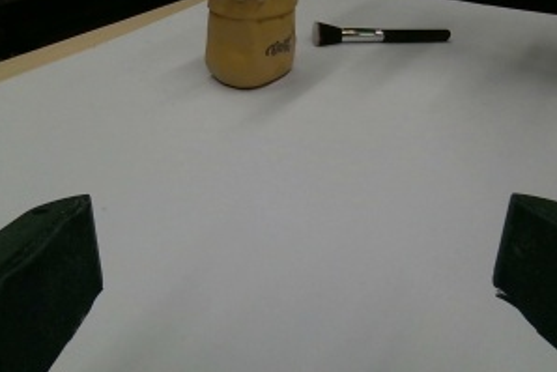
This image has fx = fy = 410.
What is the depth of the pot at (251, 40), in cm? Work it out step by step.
Physical span ≈ 7.6 cm
Edges: (206, 36), (294, 36)
Apparent span = 294 − 206 = 88 px
Depth = focal length × physical span ÷ apparent span = 410 × 7.6 ÷ 88 = 35.4 cm
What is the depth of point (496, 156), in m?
0.291
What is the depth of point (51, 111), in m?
0.337
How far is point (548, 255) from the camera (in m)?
0.080
